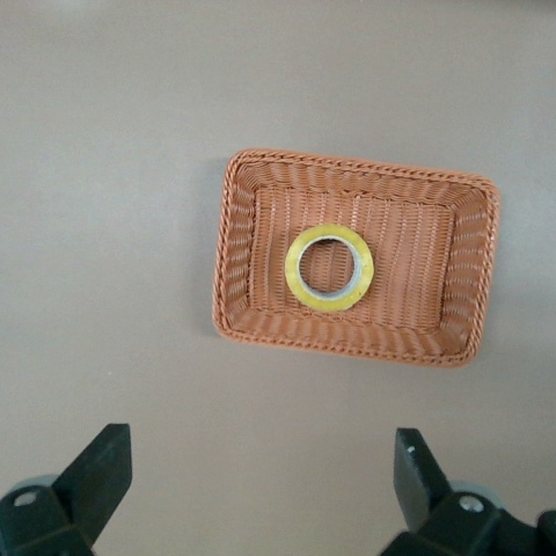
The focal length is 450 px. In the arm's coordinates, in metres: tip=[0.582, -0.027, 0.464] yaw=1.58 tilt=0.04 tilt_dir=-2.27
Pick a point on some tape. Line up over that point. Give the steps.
Tape: pixel (341, 300)
Going straight down, the gripper lands at: (295, 306)
Gap right in the picture ≈ 0.063 m
Gap up in the picture ≈ 0.010 m
Picture right, in the arm's axes = (cos(yaw), sin(yaw)) = (cos(1.58), sin(1.58)) = (-0.009, 1.000)
Picture up, in the arm's axes = (-sin(yaw), cos(yaw)) = (-1.000, -0.009)
Move = gap right × picture right + gap up × picture up = 0.063 × (-0.009, 1.000) + 0.010 × (-1.000, -0.009) = (-0.011, 0.063) m
Target = tip + move = (0.582, -0.027) + (-0.011, 0.063) = (0.571, 0.036) m
Distance to move = √((-0.011)² + 0.063²) = 0.064 m
Lined up to begin with (within 0.02 m)? 0.064 ≥ 0.02, so no
